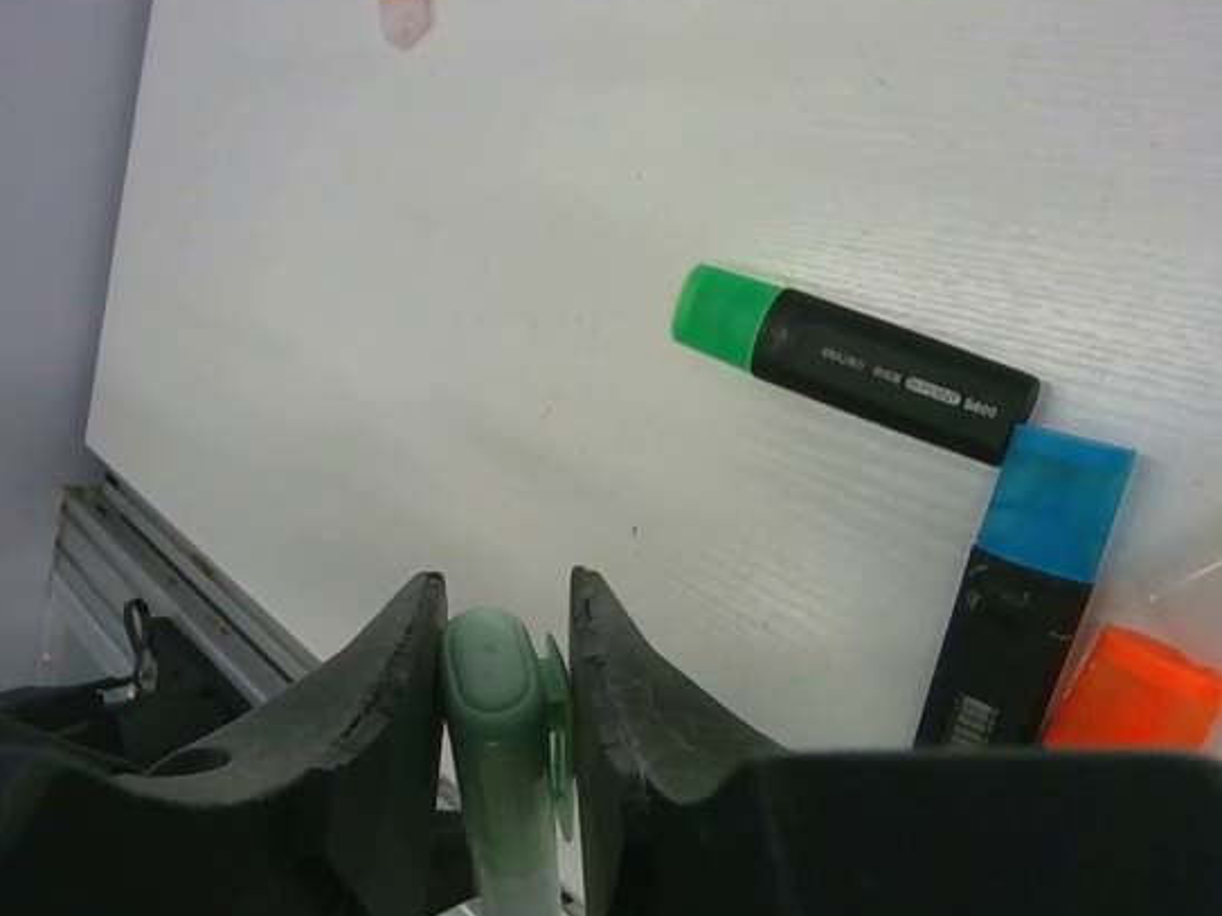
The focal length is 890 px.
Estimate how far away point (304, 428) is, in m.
0.447
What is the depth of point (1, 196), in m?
0.584
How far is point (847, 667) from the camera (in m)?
0.251
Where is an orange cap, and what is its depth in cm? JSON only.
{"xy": [1139, 696], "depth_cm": 19.1}
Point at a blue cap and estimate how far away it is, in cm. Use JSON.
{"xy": [1056, 500], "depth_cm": 20.3}
